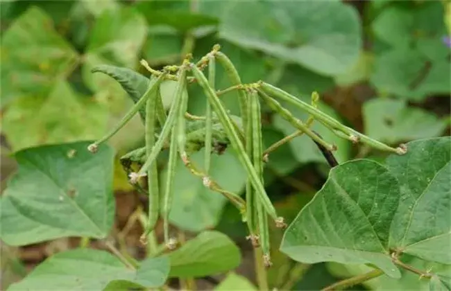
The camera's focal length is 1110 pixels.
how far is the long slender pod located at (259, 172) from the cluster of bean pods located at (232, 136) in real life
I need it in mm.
Best guess: 27 mm.
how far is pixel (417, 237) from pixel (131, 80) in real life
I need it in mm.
Best guess: 194 mm.
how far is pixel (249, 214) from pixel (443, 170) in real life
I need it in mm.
Best guess: 123 mm.
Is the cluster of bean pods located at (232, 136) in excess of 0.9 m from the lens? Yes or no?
No
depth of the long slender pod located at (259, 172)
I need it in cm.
The long slender pod located at (259, 172) sits about 61.4 cm away.
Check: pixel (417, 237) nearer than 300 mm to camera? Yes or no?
No
